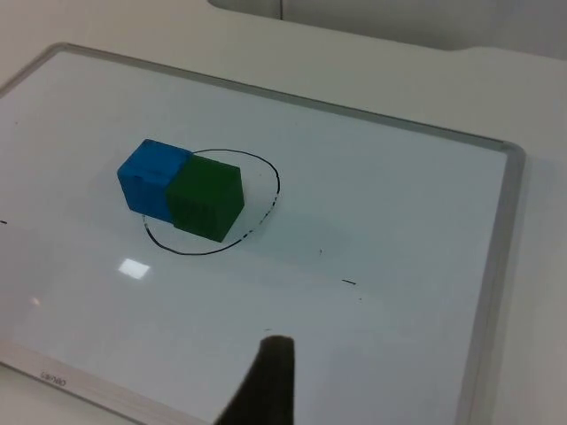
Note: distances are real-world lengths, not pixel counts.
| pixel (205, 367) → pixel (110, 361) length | 7.1 cm. |
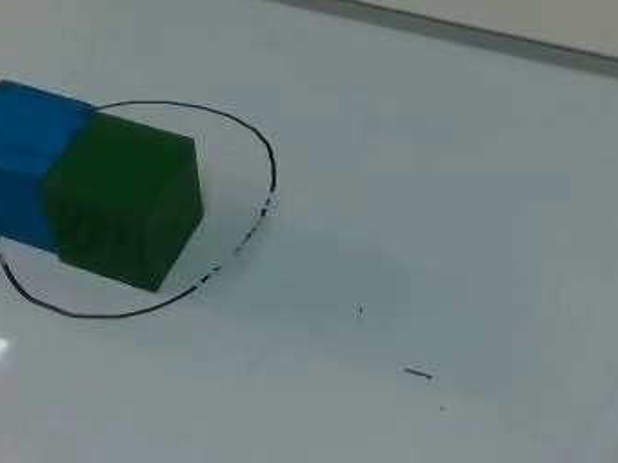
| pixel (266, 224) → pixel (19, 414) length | 13.9 cm. |
